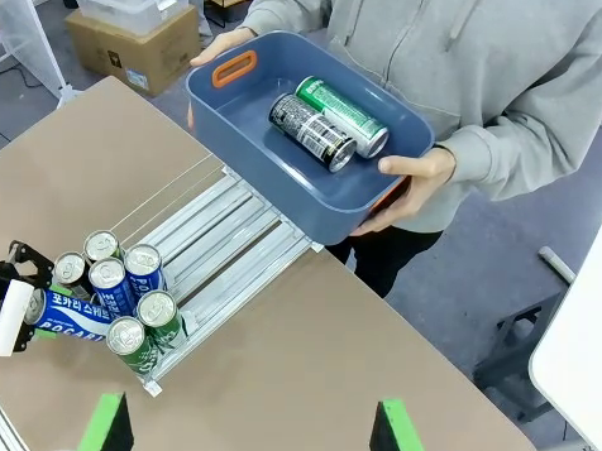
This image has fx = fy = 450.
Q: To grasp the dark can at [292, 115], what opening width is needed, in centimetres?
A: 4.7 cm
